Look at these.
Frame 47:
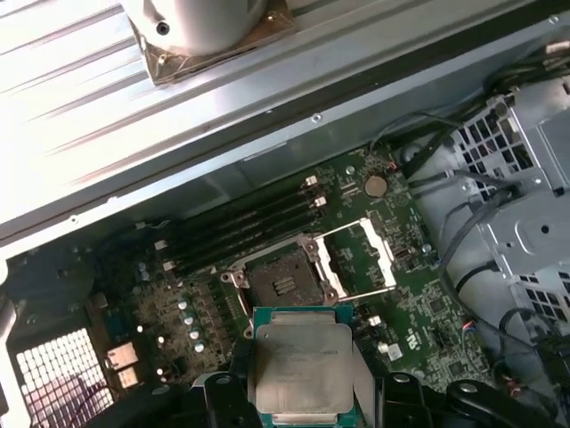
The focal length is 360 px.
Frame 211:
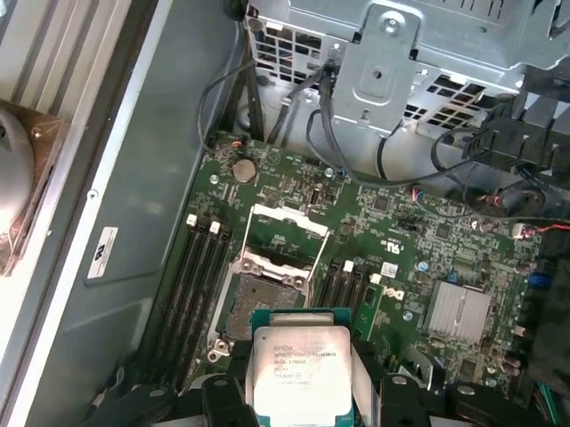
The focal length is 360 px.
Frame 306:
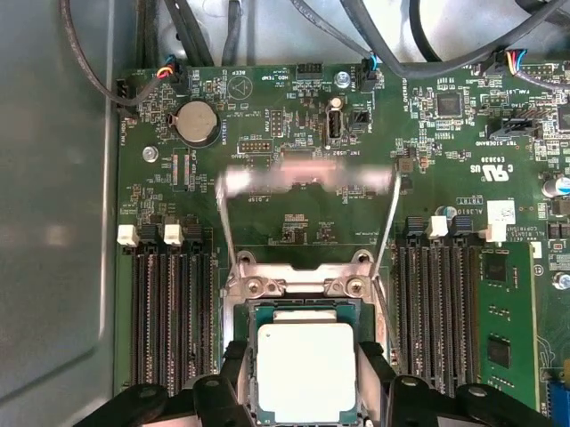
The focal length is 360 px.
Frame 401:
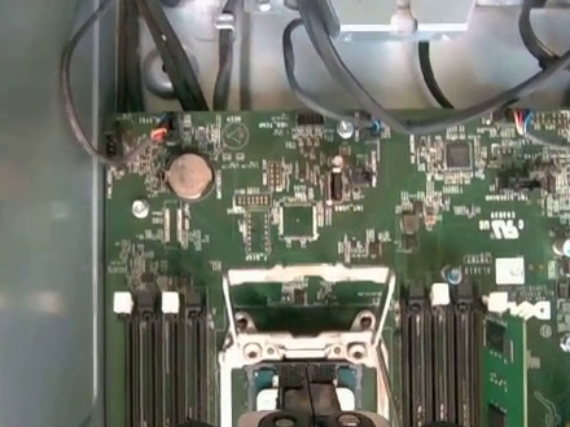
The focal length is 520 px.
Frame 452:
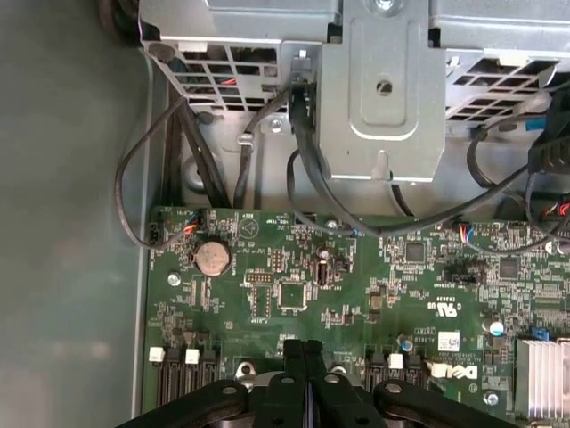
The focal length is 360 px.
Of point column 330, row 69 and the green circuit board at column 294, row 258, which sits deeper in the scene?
The green circuit board at column 294, row 258
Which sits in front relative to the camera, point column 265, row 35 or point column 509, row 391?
Point column 265, row 35
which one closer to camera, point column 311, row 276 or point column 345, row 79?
Point column 345, row 79
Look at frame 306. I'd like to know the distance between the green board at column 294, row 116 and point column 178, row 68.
~58 mm
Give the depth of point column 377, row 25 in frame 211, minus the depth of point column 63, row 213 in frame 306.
100 mm
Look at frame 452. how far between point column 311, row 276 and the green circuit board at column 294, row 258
~15 mm
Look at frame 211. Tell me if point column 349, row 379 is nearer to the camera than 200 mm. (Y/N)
Y
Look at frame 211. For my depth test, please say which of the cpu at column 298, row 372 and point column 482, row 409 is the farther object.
The cpu at column 298, row 372
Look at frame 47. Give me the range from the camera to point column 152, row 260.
~330 mm
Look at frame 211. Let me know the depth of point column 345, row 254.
~305 mm
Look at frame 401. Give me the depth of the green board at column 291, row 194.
~235 mm
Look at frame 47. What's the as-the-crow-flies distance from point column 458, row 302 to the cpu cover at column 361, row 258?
~93 mm
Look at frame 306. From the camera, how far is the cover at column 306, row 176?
~170 mm
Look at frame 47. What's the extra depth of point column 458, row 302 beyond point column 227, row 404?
~214 mm
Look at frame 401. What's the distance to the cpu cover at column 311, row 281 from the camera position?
~236 mm
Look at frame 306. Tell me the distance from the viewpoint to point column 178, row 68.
~160 mm
